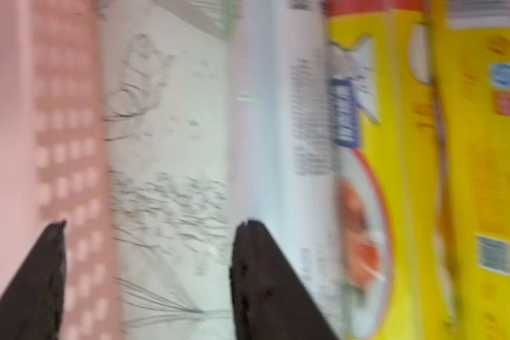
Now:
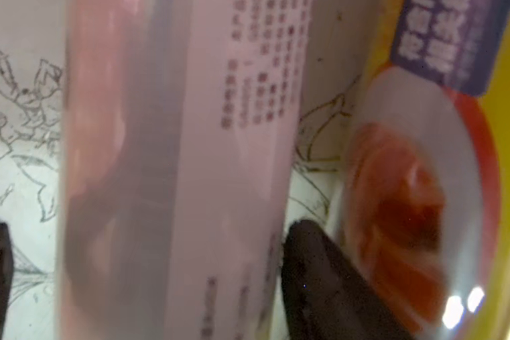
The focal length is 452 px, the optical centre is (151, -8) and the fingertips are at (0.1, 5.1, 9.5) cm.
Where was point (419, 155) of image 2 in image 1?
[350, 184]
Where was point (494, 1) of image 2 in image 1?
[353, 105]
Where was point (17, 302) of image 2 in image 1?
[191, 333]
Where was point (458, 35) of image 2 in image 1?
[348, 123]
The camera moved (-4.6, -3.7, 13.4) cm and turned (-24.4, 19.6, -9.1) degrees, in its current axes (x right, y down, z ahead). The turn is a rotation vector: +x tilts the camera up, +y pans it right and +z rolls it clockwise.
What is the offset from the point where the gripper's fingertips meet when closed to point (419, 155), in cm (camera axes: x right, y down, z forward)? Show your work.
Same point in image 1: (350, 184)
Lens distortion: small
With the camera's turn undone = (350, 184) rotated by (24.4, -19.6, 9.1) degrees = (161, -13)
Parallax in x = 161 - 419 = -258 px
Pixels from centre = 161 - 151 = 10 px
Depth = (focal length * move right - pixels from centre * move ahead) / parallax = (452 * (-4.6) - 10 * 13.4) / (-258) = (-2079.2 - 134) / (-258) = -2213.2 / (-258) = 8.6 cm
Right of the camera ~ 5.1 cm
Down from the camera ~ 2.9 cm
From the fingertips = (right, down, depth) - fingertips = (5.1, 2.9, 8.6) - (0.1, 5.1, 9.5) = (5.0, -2.2, -0.9) cm
Between the fingers? no
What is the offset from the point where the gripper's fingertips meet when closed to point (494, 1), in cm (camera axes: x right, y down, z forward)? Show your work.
Same point in image 1: (353, 105)
Lens distortion: small
With the camera's turn undone = (353, 105) rotated by (24.4, -19.6, 9.1) degrees = (179, -77)
Parallax in x = 179 - 494 = -315 px
Pixels from centre = 179 - 151 = 28 px
Depth = (focal length * move right - pixels from centre * move ahead) / parallax = (452 * (-4.6) - 28 * 13.4) / (-315) = (-2079.2 - 375.2) / (-315) = -2454.4 / (-315) = 7.8 cm
Right of the camera = (x - centre x) * depth / focal length = (494 - 151) * 7.8 / 452 = 5.9 cm
Down from the camera = (y - centre y) * depth / focal length = (1 - (-8)) * 7.8 / 452 = 0.2 cm
From the fingertips = (right, down, depth) - fingertips = (5.9, 0.2, 7.8) - (0.1, 5.1, 9.5) = (5.8, -4.9, -1.7) cm
Between the fingers? no
